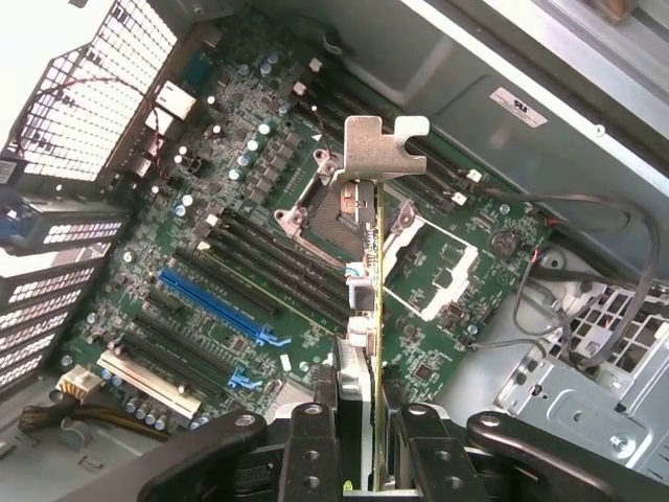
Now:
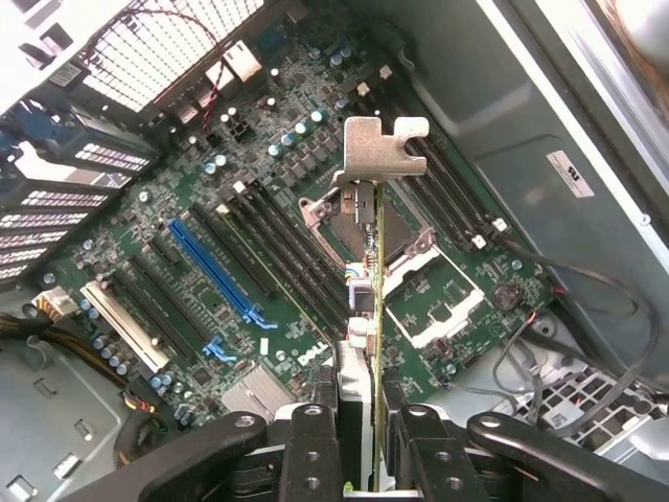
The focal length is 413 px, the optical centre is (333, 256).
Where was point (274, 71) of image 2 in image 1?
[210, 99]
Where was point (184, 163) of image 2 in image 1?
[155, 214]
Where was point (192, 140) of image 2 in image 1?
[155, 190]
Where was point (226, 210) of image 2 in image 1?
[207, 246]
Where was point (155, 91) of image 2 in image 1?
[102, 156]
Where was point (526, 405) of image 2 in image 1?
[558, 342]
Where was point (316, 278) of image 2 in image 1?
[314, 283]
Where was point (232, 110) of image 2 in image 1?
[183, 149]
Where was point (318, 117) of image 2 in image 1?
[266, 129]
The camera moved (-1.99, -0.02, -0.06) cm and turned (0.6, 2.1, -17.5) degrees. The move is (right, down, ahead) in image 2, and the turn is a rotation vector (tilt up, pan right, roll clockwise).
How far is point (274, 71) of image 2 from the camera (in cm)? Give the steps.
Same point in image 1: (210, 99)
Lens distortion: small
Without the rotation = (210, 99) rotated by (-0.6, -2.1, 17.5) degrees = (247, 70)
Shift in x = 247 - 274 = -27 px
Pixels from centre = 247 - 333 = -86 px
Depth = (focal length · move right - pixels from centre · move ahead) / shift = (413 · (-1.99) - (-86) · (-0.06)) / (-27) = (-821.87 - 5.16) / (-27) = -827.03 / (-27) = 30.6 cm
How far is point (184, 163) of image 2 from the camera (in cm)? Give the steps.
Same point in image 1: (155, 214)
Lens distortion: small
Without the rotation = (155, 214) rotated by (-0.6, -2.1, 17.5) degrees = (158, 163)
Shift in x = 158 - 184 = -26 px
Pixels from centre = 158 - 333 = -175 px
Depth = (focal length · move right - pixels from centre · move ahead) / shift = (413 · (-1.99) - (-175) · (-0.06)) / (-26) = (-821.87 - 10.5) / (-26) = -832.37 / (-26) = 32.0 cm
